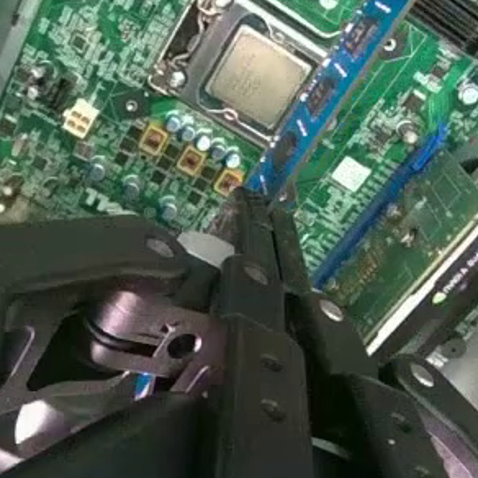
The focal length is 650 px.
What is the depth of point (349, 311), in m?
0.256
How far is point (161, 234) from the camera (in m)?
0.122
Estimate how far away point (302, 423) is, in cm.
8.6
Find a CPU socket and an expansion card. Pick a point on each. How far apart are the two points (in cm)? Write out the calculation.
CPU socket: at (249, 69), depth ≈ 25.6 cm
Expansion card: at (429, 238), depth ≈ 22.9 cm
Gap across the image ≈ 9.2 cm
Depth gap = 25.6 - 22.9 = 2.7 cm
Distance = √(gap across the image² + depth gap²) = √(9.2² + 2.7²) = 9.6 cm
